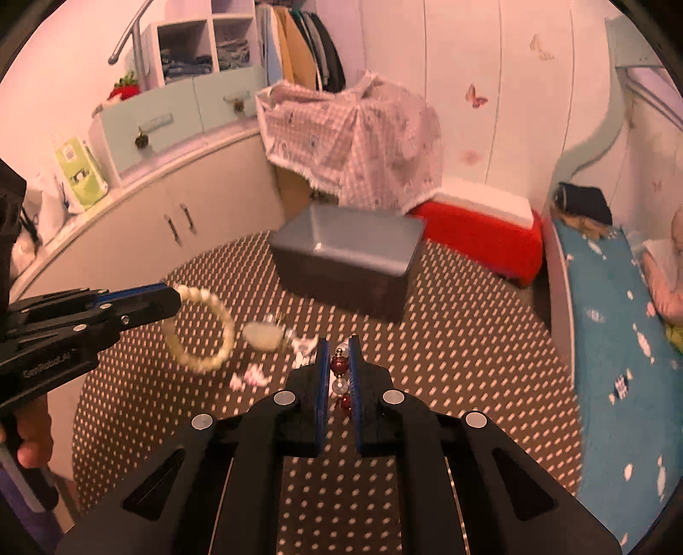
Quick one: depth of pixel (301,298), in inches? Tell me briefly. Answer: Depth: 11.5 inches.
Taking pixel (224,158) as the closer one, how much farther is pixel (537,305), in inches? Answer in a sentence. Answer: Pixel (537,305) is 9.8 inches farther back.
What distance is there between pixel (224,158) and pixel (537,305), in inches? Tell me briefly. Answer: Approximately 62.6 inches.
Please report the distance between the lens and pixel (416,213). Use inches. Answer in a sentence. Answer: Its depth is about 48.9 inches.
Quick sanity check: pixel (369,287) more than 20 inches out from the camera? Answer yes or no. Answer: No.
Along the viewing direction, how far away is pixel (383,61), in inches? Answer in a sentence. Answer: It's about 41.5 inches away.
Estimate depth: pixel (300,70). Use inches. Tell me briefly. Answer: 36.4 inches from the camera.
